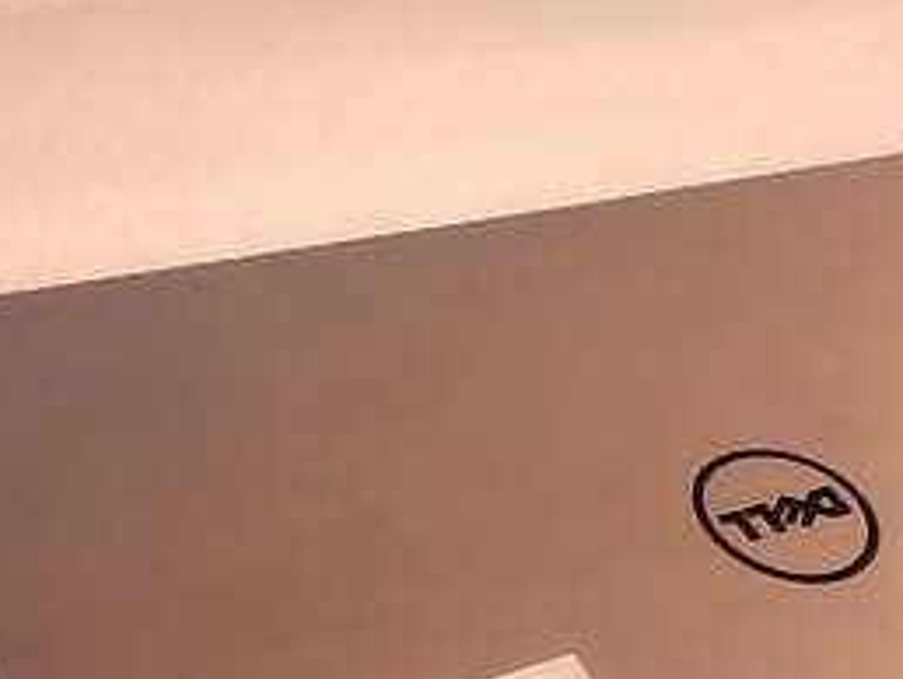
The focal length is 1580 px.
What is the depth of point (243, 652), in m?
0.280
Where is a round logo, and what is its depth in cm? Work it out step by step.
Position in the image: (792, 519)
Edge pixels: (693, 484), (876, 545)
Size in pixels = sqrt((876 - 693)^2 + (545 - 484)^2) = 193 px
True size ≈ 4.0 cm
Distance = focal length * true size / size in pixels = 1580 * 4.0 / 193 = 32.7 cm
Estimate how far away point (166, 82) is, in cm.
44.9
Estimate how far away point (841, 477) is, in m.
0.344
